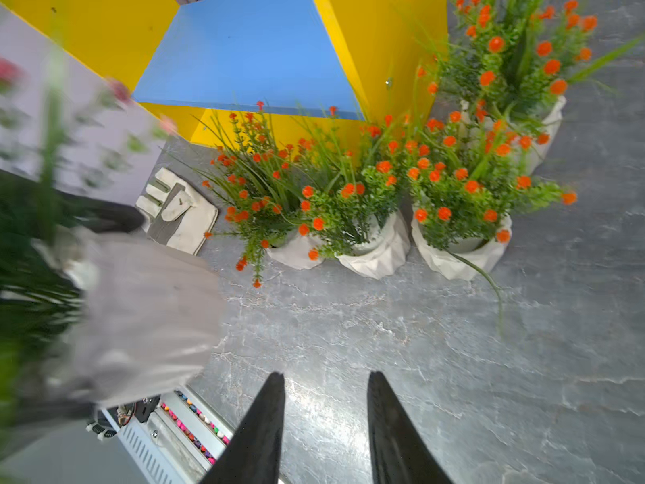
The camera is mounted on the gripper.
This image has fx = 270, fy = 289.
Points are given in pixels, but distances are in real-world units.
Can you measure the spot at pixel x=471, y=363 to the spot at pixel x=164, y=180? Roughly 64.7 cm.
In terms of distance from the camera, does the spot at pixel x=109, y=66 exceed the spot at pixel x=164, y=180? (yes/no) No.
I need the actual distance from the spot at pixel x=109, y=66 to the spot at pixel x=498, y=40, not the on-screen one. About 57.4 cm.
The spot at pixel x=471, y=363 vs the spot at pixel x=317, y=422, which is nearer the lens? The spot at pixel x=471, y=363, by the look of it.
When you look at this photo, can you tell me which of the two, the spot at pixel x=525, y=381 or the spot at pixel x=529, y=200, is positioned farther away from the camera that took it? The spot at pixel x=525, y=381 is farther.
